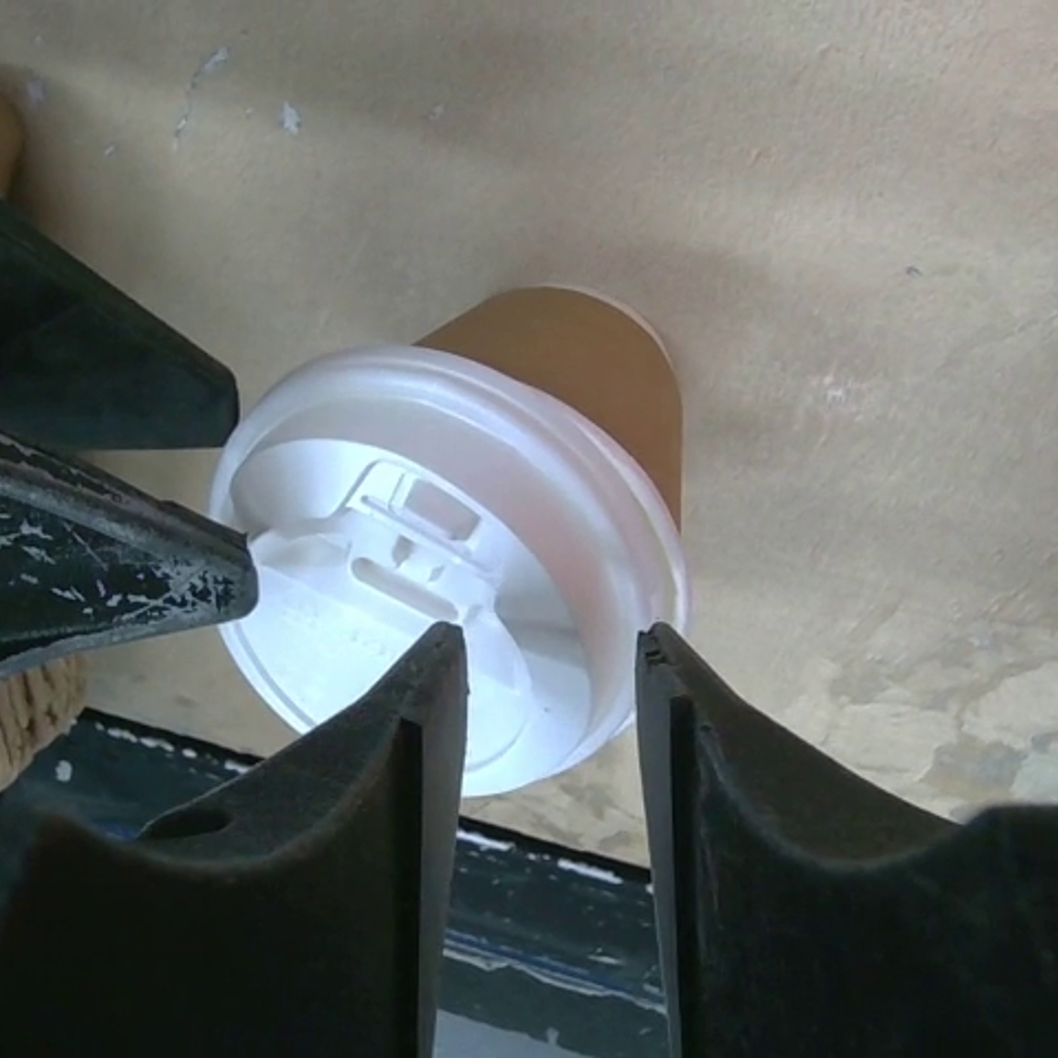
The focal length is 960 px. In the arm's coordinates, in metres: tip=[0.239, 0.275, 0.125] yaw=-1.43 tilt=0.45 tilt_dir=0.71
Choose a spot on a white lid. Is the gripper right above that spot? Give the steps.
White lid: at (446, 552)
Going straight down, the gripper lands at: (555, 630)
Error right in the picture ≈ -0.018 m
Error up in the picture ≈ 0.012 m
Picture right, in the arm's axes = (cos(yaw), sin(yaw)) = (cos(-1.43), sin(-1.43)) = (0.140, -0.990)
Picture up, in the arm's axes = (-sin(yaw), cos(yaw)) = (0.990, 0.140)
Move = error right * picture right + error up * picture up = -0.018 * (0.140, -0.990) + 0.012 * (0.990, 0.140) = (0.009, 0.019) m
New position = tip + move = (0.239, 0.275) + (0.009, 0.019) = (0.248, 0.294) m
Length of the move = sqrt(0.009^2 + 0.019^2) = 0.021 m
Lined up (within 0.02 m)? 0.021 >= 0.02, so no
